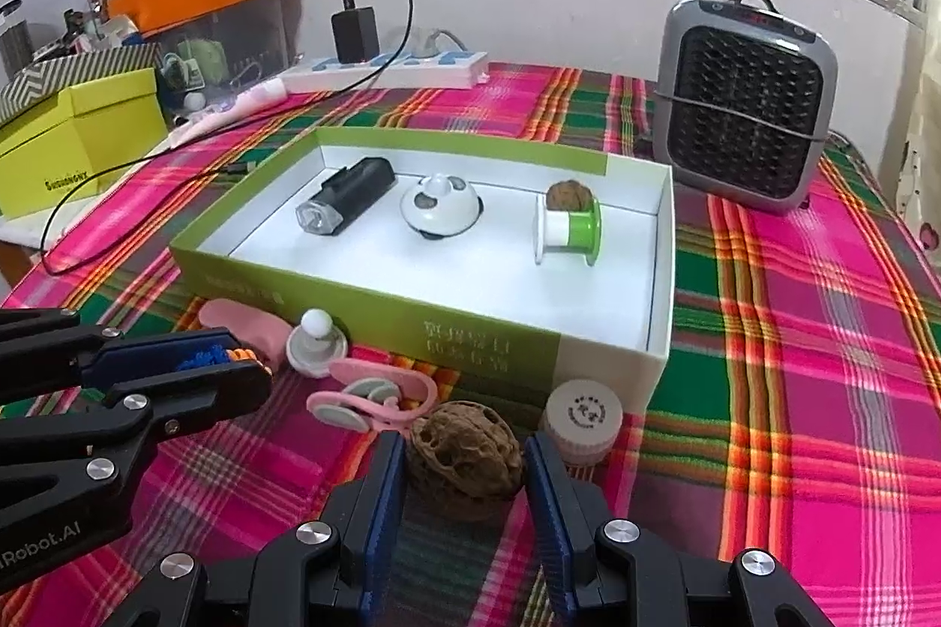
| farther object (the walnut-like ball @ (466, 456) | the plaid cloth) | plaid cloth |
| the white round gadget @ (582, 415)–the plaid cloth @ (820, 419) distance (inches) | 4.6 |
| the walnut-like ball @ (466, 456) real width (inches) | 1.1 |
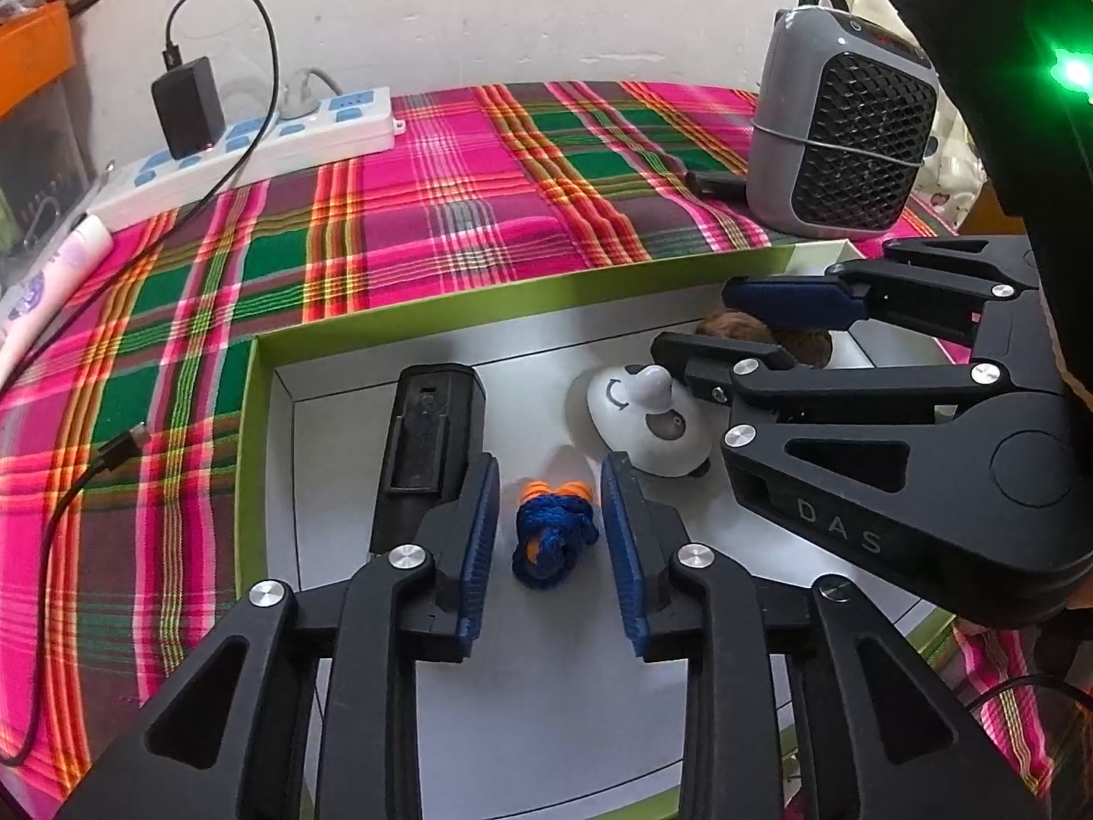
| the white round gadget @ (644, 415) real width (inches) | 1.3 |
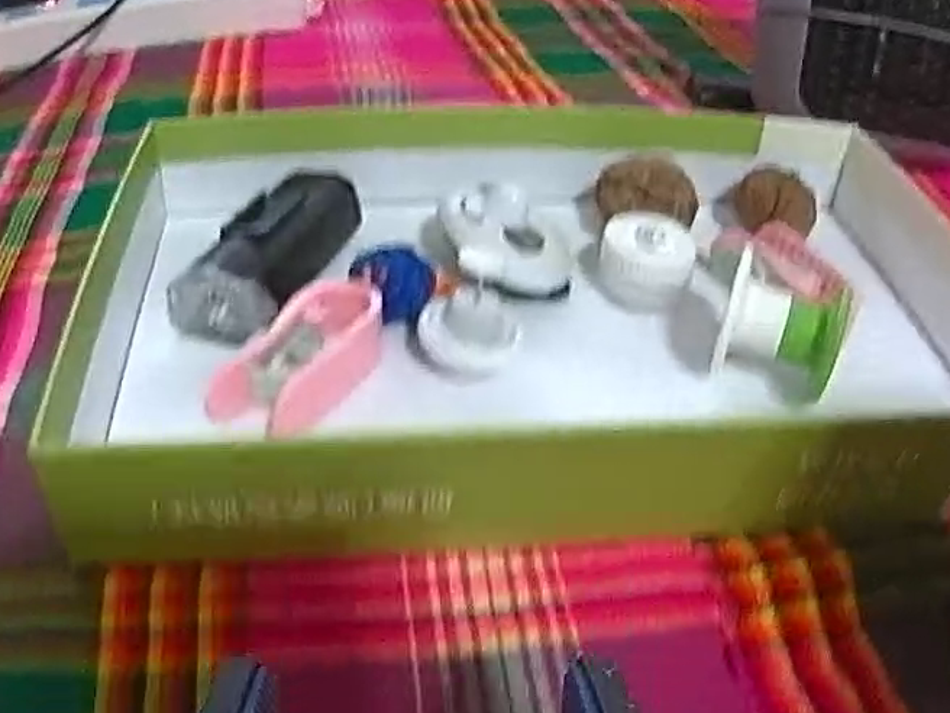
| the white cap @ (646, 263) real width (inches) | 1.1 |
